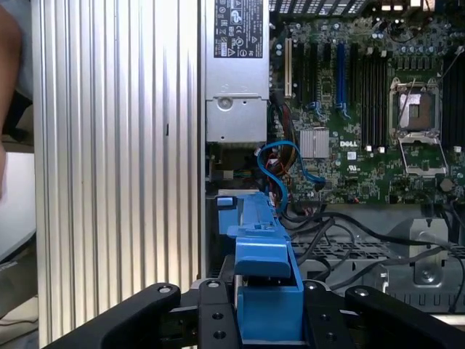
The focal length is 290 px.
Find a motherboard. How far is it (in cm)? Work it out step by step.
Position in the image: (372, 85)
Edge pixels: (367, 17), (367, 202)
Apparent size = 202 - 17 = 185 px
Real size: about 28.2 cm
Distance from the camera = focal length * real size / apparent size = 290 * 28.2 / 185 = 44.2 cm
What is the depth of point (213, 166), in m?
0.331
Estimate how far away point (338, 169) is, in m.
0.444
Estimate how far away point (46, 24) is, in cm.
45.2
